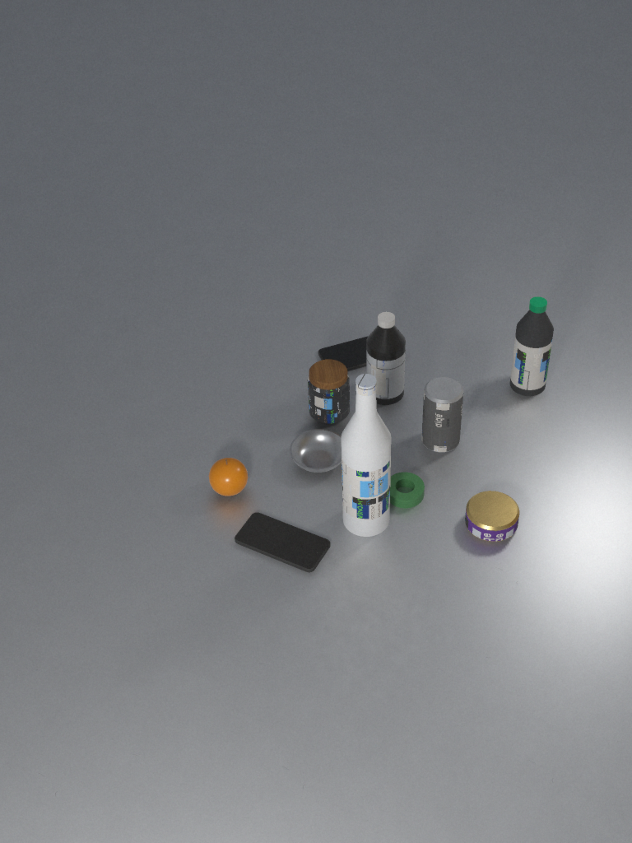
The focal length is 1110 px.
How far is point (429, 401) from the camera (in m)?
1.847
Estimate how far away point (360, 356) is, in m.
2.097
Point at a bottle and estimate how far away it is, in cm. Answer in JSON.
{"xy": [532, 350], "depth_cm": 194.2}
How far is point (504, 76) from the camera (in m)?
2.919
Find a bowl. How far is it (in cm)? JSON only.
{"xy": [317, 450], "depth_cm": 192.5}
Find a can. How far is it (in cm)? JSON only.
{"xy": [442, 414], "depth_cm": 185.1}
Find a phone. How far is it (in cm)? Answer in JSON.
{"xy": [282, 542], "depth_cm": 177.2}
